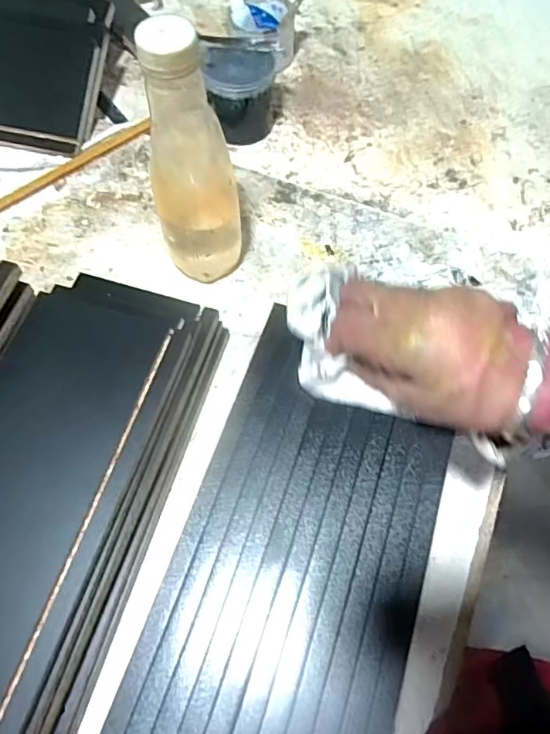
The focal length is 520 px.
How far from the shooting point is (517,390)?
267mm

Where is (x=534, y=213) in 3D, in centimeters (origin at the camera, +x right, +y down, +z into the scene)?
(29.1, -17.2, 58.8)

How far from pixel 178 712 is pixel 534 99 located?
2.515ft

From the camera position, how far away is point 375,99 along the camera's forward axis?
671 mm

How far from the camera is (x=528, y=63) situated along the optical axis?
0.706 metres

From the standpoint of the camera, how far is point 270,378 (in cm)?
32.8

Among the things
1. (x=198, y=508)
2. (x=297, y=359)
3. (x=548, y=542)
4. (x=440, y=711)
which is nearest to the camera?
(x=198, y=508)

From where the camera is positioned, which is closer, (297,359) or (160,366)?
(297,359)

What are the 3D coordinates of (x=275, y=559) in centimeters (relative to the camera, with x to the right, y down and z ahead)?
(0.0, 10.5, 28.5)

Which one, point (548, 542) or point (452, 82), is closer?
point (452, 82)

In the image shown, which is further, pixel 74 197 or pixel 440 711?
pixel 74 197

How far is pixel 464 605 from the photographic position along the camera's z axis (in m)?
0.396

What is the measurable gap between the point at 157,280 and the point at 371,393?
283 millimetres

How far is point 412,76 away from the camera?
692 millimetres

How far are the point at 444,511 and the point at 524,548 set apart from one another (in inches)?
39.21

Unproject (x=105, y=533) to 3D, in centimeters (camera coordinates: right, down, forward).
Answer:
(-11.5, 11.2, 35.4)

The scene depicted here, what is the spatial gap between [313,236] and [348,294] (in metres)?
0.267

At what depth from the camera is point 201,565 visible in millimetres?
281

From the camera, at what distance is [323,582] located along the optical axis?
0.280 m

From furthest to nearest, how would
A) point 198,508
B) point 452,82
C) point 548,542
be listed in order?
point 548,542
point 452,82
point 198,508

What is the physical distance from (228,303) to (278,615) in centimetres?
31.0

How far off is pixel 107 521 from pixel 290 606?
0.484 ft

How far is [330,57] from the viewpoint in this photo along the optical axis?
27.94 inches
